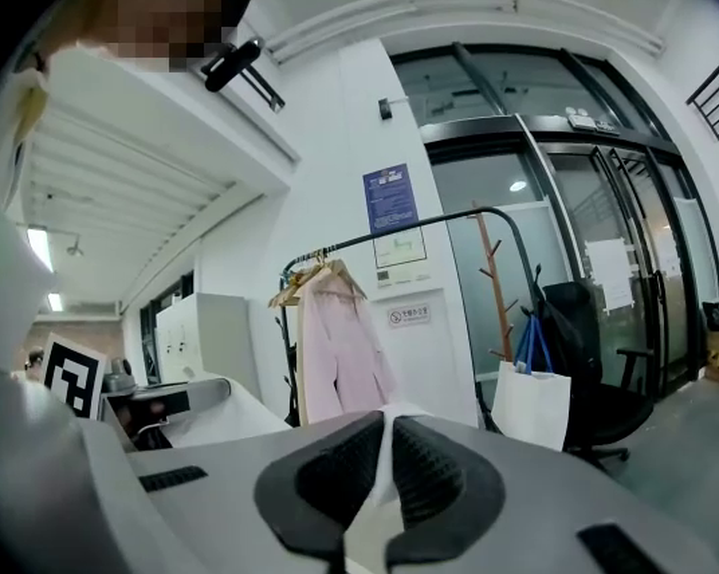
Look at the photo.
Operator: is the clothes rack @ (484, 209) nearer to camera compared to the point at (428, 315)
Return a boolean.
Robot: True
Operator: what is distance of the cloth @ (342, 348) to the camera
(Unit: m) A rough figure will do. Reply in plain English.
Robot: The cloth @ (342, 348) appears at a camera distance of 0.67 m.
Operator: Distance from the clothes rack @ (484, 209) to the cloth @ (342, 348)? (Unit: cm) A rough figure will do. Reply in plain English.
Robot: In the real scene, the cloth @ (342, 348) and the clothes rack @ (484, 209) are separated by 73 cm, point to point.
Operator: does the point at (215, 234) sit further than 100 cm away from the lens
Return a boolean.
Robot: True
